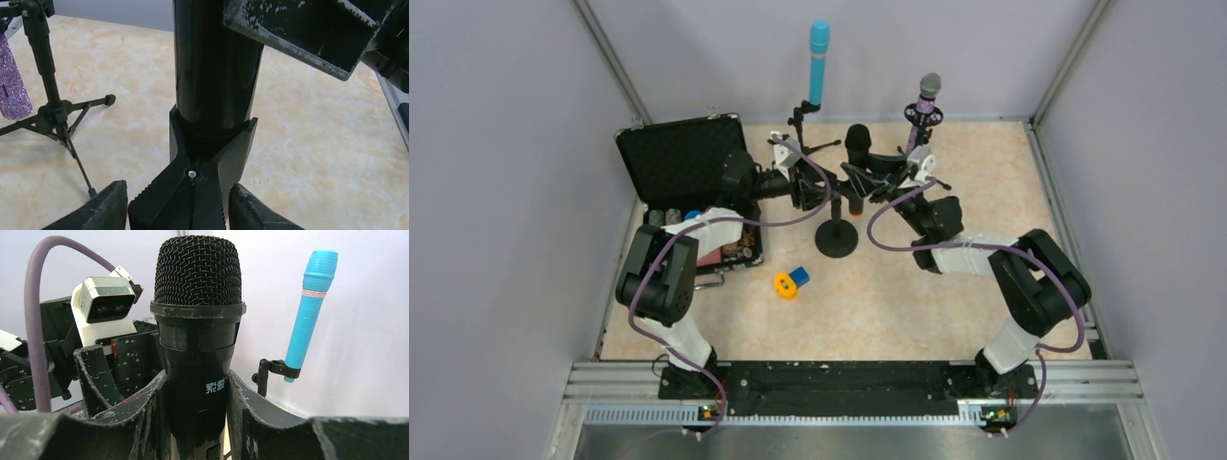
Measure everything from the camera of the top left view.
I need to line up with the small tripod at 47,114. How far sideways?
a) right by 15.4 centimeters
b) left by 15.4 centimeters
b

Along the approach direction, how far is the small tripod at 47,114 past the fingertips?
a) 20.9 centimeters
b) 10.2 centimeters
a

